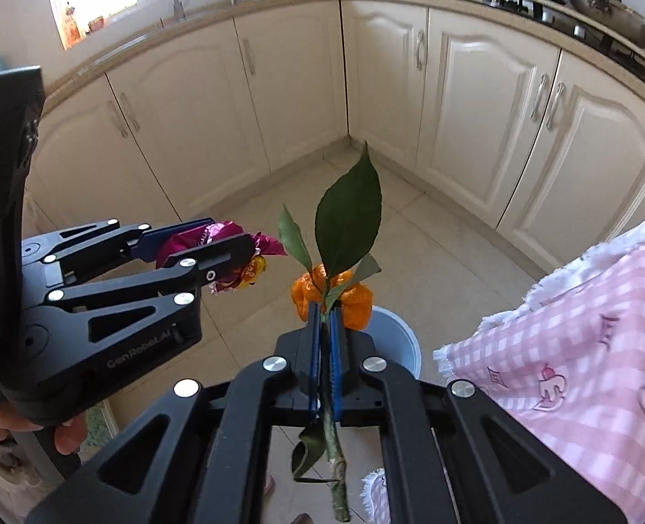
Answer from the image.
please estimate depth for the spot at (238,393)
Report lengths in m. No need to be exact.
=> 0.07 meters from the camera.
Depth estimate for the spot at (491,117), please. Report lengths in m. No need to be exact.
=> Approximately 0.65 meters.
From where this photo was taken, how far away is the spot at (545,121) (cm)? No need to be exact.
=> Somewhere near 50 centimeters.
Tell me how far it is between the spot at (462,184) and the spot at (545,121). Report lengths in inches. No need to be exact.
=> It comes to 17 inches.
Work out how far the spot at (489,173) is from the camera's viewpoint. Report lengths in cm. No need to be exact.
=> 78 centimeters from the camera.
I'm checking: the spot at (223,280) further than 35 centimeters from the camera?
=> Nope
